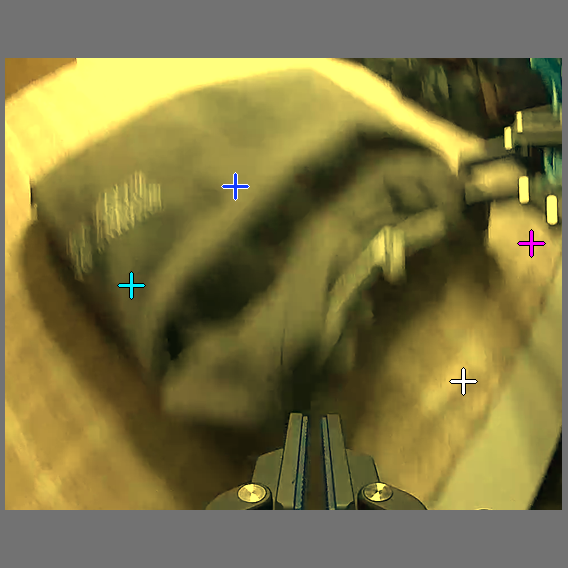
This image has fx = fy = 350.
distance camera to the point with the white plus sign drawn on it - 205 millimetres
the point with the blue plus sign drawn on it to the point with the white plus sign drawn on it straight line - 191 millimetres
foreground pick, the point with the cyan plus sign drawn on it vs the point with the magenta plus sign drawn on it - the point with the cyan plus sign drawn on it
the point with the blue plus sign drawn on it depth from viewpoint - 195 millimetres
